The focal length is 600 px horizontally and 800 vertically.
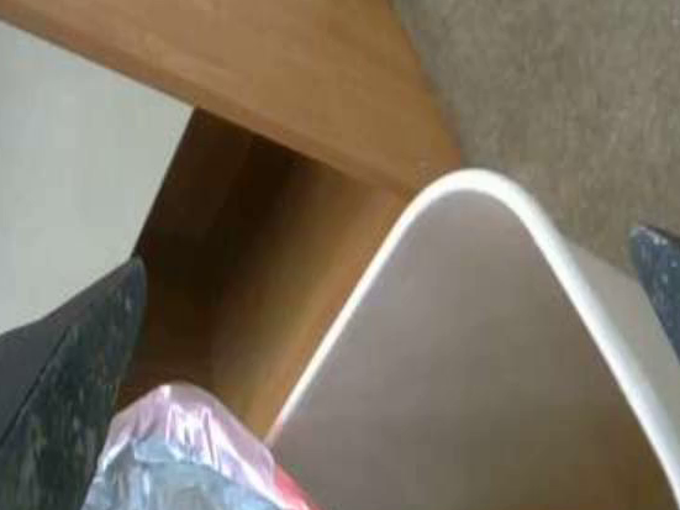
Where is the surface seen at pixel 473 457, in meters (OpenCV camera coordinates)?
(0.070, 0.079, 0.324)

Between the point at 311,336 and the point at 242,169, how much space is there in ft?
0.88

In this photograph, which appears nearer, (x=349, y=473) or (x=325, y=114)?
(x=349, y=473)

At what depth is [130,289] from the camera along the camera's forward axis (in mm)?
116

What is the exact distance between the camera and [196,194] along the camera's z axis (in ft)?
2.78

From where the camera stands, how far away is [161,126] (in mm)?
407

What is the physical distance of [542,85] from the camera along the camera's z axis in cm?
53.7

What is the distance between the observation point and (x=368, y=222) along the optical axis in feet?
1.94

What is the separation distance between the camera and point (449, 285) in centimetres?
24.6

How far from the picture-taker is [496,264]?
23.9 centimetres

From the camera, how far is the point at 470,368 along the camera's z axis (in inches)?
11.09

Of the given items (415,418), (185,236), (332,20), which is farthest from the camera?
(185,236)

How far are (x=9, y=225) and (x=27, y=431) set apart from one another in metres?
0.38

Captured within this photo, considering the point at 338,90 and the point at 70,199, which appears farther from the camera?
the point at 338,90

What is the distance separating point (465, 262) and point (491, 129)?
1.197 ft

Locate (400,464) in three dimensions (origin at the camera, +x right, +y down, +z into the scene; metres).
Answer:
(0.031, 0.079, 0.313)

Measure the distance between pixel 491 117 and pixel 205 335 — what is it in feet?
1.44

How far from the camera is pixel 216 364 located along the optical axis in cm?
79.1

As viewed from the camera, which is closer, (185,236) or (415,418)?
(415,418)

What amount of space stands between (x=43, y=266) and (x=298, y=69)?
0.727ft

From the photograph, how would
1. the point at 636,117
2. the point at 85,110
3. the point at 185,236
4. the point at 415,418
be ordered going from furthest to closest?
1. the point at 185,236
2. the point at 636,117
3. the point at 85,110
4. the point at 415,418

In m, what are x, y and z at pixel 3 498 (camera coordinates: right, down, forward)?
(-0.041, 0.022, 0.077)

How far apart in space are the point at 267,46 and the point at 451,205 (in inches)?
11.81
